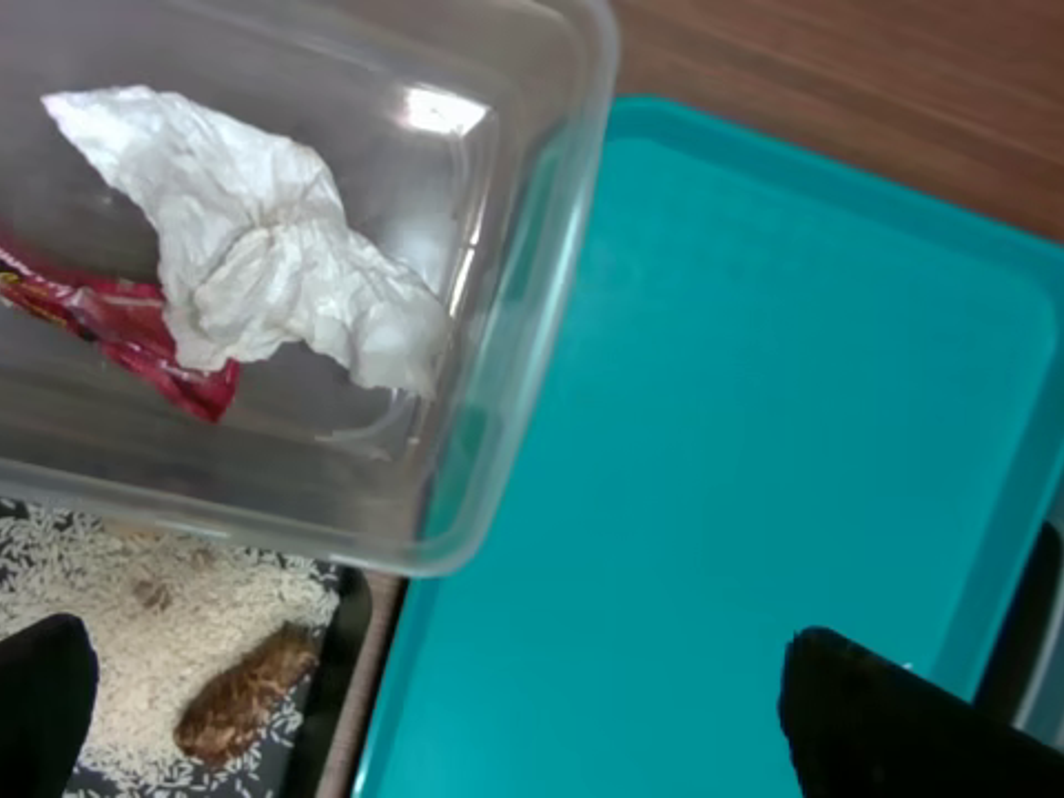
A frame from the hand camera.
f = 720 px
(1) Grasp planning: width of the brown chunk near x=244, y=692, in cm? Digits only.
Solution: 2.7
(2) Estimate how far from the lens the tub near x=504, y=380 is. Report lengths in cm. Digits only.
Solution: 22.8
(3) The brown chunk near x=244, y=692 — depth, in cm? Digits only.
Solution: 30.4
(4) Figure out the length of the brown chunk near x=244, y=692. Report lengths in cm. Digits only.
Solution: 7.3
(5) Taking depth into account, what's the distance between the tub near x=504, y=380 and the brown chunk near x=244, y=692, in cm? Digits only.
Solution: 18.3
